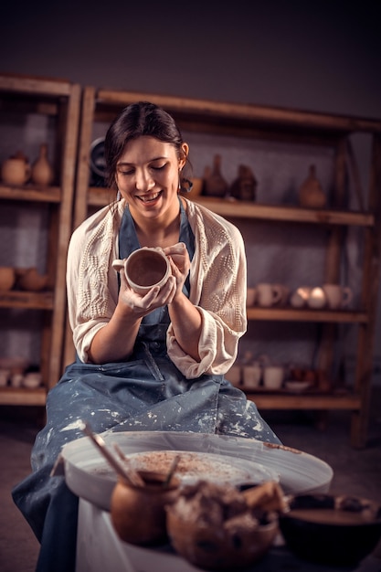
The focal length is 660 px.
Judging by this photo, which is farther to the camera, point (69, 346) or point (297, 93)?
point (297, 93)

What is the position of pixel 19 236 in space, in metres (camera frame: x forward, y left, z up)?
(3.99, 1.03, 0.30)

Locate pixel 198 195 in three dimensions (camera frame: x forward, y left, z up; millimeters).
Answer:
(3789, -47, 519)

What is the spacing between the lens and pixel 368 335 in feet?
12.9

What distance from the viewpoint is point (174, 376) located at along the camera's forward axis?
178 cm

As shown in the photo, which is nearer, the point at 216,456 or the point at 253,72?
the point at 216,456

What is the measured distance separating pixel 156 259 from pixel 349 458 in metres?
2.52

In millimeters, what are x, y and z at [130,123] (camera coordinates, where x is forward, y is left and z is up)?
(1846, 168, 451)

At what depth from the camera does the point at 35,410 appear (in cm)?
405

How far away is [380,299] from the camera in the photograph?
5.12 meters

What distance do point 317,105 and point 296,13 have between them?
652 millimetres

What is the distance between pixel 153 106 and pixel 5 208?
7.52 feet

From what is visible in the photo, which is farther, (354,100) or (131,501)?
(354,100)

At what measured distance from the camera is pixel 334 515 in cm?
92

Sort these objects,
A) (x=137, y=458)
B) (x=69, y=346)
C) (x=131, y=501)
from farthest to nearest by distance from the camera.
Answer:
(x=69, y=346) → (x=137, y=458) → (x=131, y=501)

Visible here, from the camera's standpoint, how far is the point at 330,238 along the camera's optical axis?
4.38 m

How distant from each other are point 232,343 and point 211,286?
0.62ft

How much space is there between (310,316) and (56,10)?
2.51 meters

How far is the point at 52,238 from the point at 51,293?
52cm

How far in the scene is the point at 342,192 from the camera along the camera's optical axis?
14.1 feet

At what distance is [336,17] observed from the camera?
477 centimetres

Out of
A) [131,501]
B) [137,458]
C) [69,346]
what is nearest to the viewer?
[131,501]

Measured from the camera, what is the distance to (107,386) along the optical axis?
171 cm
